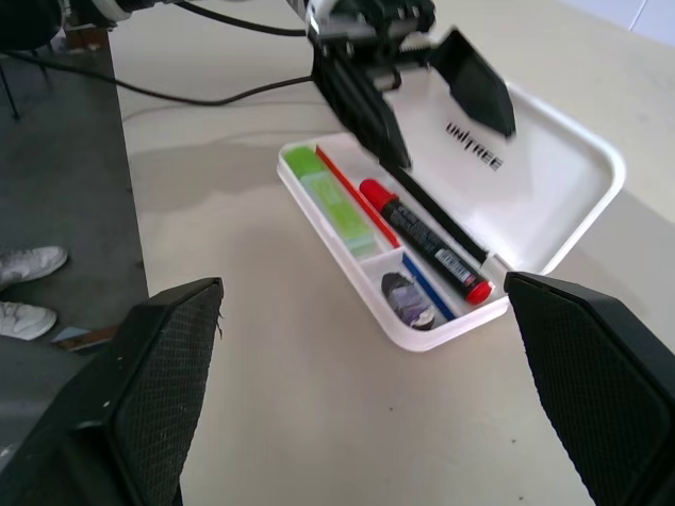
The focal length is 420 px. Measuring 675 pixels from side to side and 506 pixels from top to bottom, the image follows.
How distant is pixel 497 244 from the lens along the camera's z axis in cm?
29.0

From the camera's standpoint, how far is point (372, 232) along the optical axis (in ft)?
0.981

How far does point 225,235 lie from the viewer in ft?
0.994

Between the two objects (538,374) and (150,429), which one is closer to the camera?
(150,429)

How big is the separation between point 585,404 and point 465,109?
239mm

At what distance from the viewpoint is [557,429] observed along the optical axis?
0.263 ft

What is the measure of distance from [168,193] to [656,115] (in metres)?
0.562

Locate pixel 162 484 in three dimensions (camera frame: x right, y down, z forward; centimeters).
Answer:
(-2.8, 3.7, 6.7)

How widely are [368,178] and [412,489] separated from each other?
0.710 ft

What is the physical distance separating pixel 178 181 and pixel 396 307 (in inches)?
8.22

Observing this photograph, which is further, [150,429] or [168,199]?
[168,199]

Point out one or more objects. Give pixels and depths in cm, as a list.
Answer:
- green marker (335,203): 31.0 cm
- red marker (425,242): 28.8 cm

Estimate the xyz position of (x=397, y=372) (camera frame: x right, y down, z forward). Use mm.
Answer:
(34, 67, 238)

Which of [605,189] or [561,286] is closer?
[561,286]

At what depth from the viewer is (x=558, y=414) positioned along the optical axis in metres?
0.080

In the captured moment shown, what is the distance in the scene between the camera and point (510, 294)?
100 millimetres

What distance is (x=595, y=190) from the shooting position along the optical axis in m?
0.227

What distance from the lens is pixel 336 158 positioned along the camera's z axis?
0.357 m
